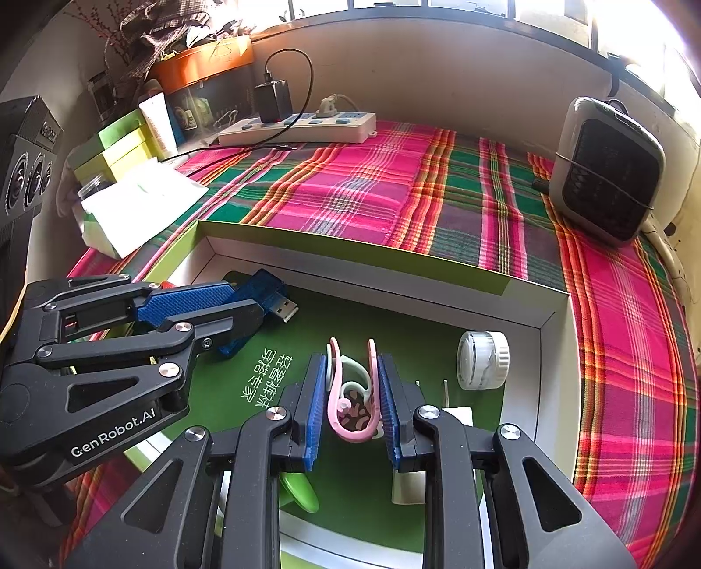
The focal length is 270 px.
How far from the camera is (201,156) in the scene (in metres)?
0.37

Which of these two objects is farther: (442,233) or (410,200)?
(410,200)

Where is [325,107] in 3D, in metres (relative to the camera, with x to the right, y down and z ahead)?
(-0.033, -0.268, 0.320)

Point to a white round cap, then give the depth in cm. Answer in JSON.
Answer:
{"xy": [482, 360], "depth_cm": 10.3}

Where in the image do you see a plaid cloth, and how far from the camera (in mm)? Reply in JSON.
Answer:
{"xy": [394, 188], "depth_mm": 233}

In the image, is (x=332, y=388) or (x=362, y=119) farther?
(x=362, y=119)

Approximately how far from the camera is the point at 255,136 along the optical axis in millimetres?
342

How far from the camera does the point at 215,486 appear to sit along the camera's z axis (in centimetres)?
5.7

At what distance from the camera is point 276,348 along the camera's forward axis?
14.2 centimetres

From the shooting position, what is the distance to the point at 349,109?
0.36m

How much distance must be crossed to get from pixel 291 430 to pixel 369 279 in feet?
0.31

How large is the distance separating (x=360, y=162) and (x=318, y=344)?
0.22 meters

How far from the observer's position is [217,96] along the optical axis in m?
0.41

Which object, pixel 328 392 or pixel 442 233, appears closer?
pixel 328 392

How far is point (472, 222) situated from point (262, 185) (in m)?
0.20

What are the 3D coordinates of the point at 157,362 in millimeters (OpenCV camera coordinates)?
(-69, 25, 77)

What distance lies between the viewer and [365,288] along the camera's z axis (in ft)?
0.51

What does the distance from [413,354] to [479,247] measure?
102mm

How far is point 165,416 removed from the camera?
6.6 cm
